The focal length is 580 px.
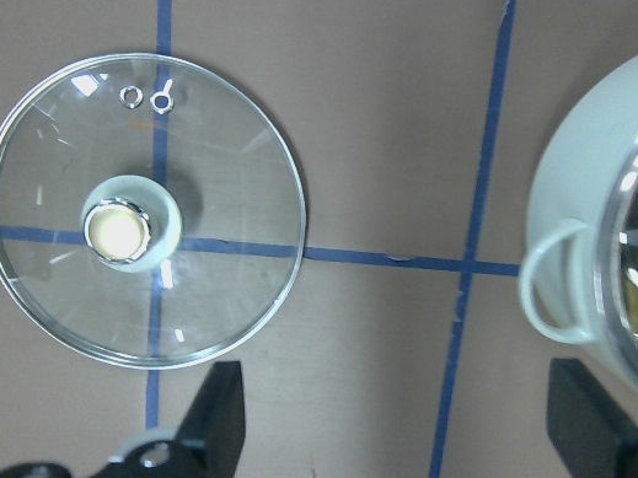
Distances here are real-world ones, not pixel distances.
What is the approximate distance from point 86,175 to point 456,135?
0.901ft

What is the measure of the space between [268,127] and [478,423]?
11.56 inches

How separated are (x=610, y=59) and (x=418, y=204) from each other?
6.78 inches

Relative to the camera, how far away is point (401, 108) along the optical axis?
0.416m

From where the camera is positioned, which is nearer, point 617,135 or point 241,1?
point 617,135

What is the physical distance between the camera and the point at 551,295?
0.368m

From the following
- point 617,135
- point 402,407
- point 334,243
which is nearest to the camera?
point 617,135

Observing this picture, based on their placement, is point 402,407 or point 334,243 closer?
point 334,243

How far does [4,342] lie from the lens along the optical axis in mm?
467

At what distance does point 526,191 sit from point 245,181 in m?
0.212

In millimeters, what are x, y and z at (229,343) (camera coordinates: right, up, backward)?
(-71, -83, -461)

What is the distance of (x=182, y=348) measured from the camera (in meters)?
0.465

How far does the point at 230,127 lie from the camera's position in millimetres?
424

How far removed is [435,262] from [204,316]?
0.186 m

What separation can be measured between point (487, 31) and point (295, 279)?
230 mm

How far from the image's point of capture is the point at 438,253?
43.9cm

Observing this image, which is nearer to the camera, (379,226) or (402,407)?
(379,226)

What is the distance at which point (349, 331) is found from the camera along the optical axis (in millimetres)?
457

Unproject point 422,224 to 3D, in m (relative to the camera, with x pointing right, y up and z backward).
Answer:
(0.079, 0.011, -0.435)

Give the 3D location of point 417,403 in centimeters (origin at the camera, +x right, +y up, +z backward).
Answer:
(8.1, -13.5, -46.8)

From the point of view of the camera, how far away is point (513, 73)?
407mm

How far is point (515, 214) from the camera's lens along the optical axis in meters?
0.430

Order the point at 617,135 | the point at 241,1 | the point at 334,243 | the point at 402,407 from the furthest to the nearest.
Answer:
the point at 402,407, the point at 334,243, the point at 241,1, the point at 617,135
